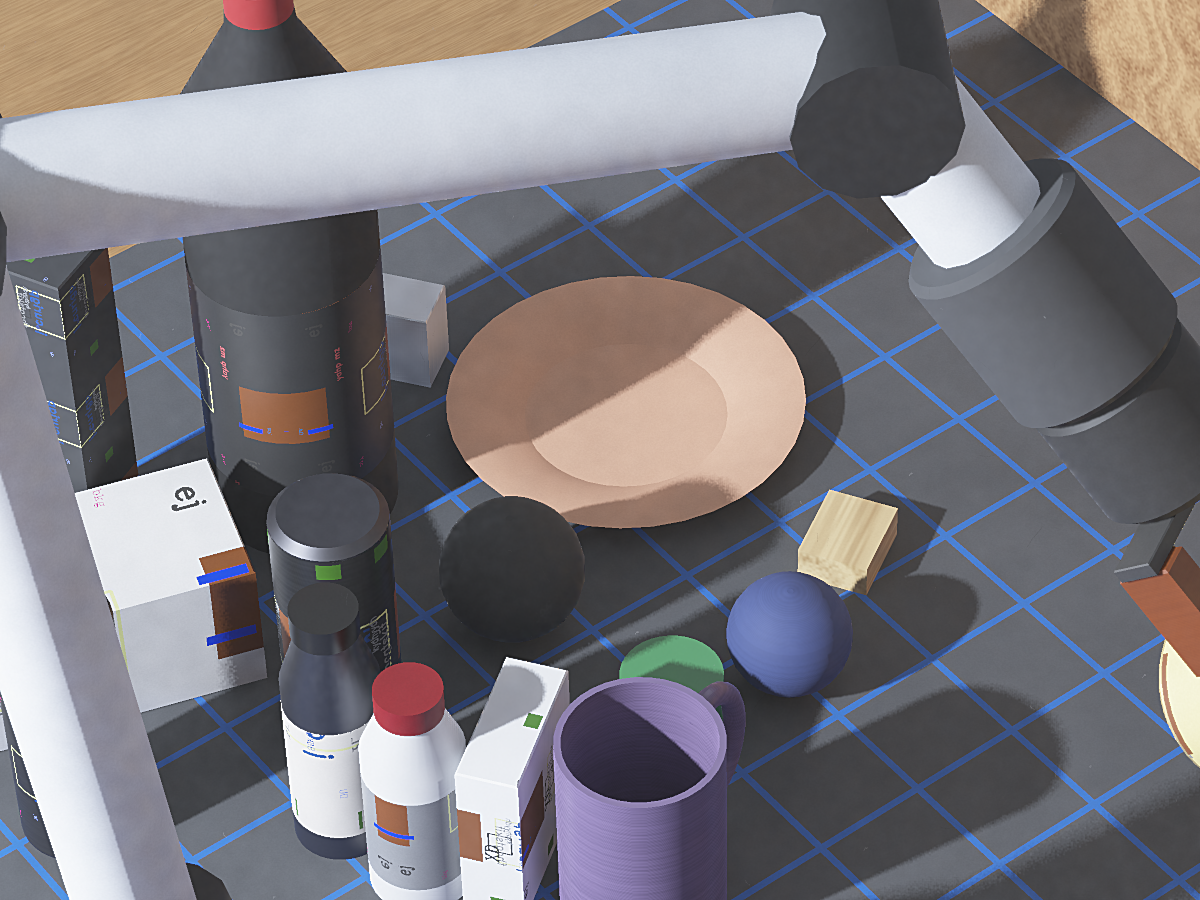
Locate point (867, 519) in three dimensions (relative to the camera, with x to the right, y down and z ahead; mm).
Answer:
(124, 32, 2076)

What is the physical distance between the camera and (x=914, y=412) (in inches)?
84.67

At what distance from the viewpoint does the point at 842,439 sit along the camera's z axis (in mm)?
2139

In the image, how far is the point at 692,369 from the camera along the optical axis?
2.169 meters

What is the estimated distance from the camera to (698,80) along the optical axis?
1453mm

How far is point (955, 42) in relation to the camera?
234.4 cm

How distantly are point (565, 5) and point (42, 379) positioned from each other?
4.744 ft

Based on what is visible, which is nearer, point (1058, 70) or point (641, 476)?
point (641, 476)

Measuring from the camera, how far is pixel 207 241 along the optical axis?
1964 millimetres

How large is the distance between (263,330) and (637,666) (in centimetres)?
22.4

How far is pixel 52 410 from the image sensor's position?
2.001m

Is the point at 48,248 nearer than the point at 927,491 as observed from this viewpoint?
Yes

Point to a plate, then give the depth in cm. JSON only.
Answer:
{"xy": [626, 401], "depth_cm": 215.4}

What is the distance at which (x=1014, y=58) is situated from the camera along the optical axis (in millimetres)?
2334

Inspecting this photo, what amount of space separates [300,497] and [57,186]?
55.6 centimetres

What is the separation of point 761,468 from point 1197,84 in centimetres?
32.1

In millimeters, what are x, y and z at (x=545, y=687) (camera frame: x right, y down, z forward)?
(-23, 101, 1912)

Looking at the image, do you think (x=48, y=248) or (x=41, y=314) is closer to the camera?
(x=48, y=248)
